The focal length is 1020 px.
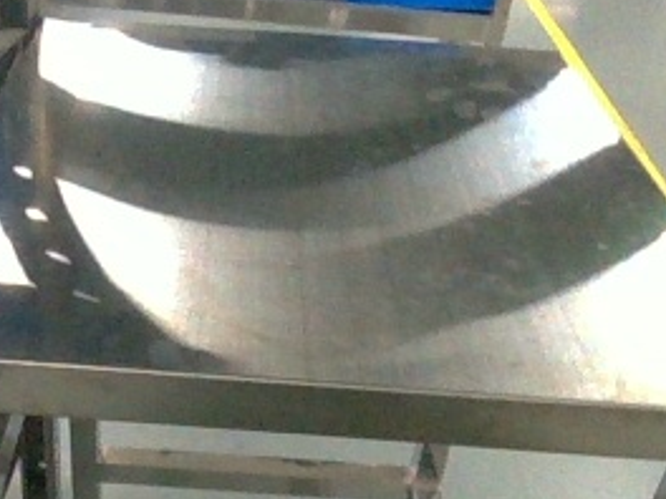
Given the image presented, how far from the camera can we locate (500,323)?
641mm

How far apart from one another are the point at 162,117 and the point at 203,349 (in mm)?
357

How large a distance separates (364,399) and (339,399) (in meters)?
0.014

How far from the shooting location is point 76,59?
0.986 meters

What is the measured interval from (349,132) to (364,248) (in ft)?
0.682

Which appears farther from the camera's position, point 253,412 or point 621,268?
point 621,268

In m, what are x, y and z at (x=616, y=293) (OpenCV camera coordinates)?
(0.181, 0.031, 0.693)

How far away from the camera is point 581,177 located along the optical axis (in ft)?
2.812

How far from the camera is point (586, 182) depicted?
848mm

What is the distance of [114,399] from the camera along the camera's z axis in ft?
1.817

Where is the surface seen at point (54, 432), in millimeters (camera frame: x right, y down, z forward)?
(-380, 249, 1344)

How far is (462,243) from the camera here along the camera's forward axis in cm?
73.1

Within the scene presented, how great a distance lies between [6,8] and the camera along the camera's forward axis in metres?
1.038

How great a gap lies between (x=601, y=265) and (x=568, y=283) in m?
0.040

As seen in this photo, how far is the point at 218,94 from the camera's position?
3.099ft

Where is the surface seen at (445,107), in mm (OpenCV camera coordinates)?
(98, -126, 972)

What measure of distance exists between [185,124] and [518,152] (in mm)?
277

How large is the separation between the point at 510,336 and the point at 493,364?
0.035 meters

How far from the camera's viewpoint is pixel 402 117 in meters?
0.937
